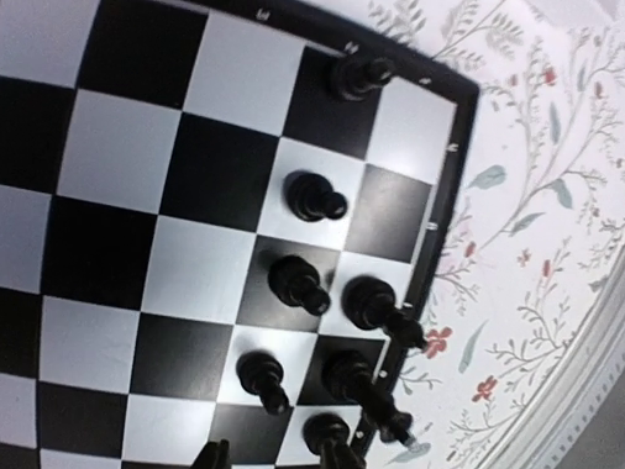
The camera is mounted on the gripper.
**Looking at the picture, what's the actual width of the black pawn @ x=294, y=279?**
0.6 inches

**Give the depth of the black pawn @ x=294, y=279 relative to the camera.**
5.3 inches

